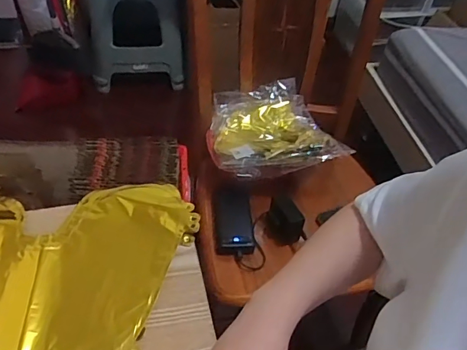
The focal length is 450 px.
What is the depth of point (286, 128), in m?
0.964
